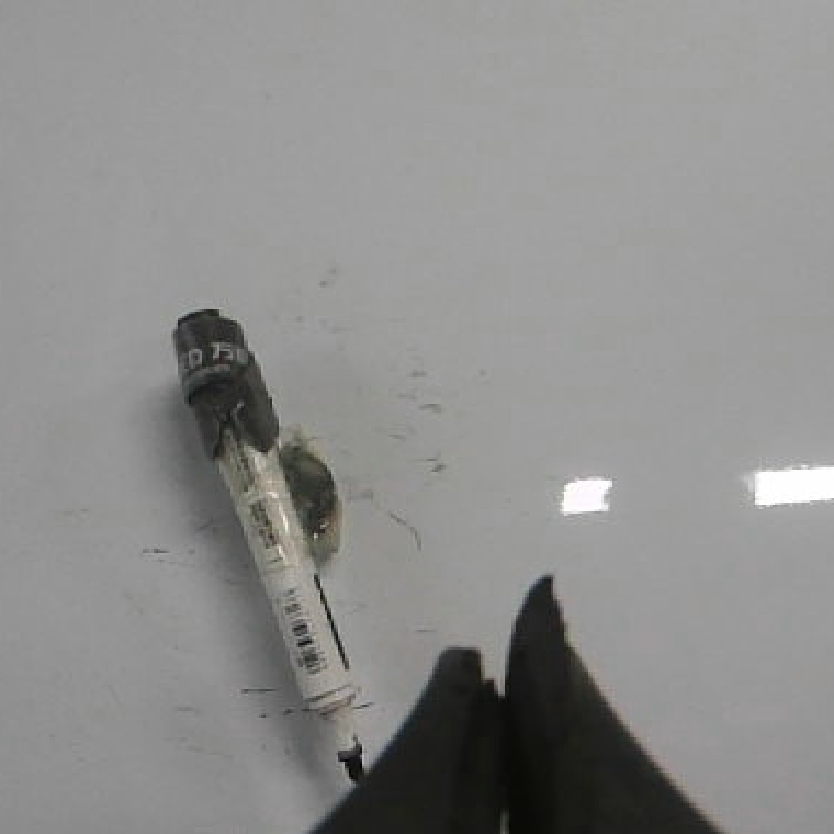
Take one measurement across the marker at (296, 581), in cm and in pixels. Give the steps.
Physical size ≈ 13.1 cm
Opposite edges: (195, 312), (361, 755)
Size in pixels = √((361 - 195)² + (755 - 312)²) = 473 px
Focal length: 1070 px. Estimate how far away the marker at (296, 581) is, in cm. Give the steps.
Depth = focal length · physical size / size in pixels = 1070 · 13.1 / 473 = 29.6 cm
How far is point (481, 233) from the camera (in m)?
0.335
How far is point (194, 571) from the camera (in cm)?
31.5
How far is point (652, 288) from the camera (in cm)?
33.4
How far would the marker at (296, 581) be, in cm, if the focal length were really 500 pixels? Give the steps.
Depth = focal length · physical size / size in pixels = 500 · 13.1 / 473 = 13.8 cm
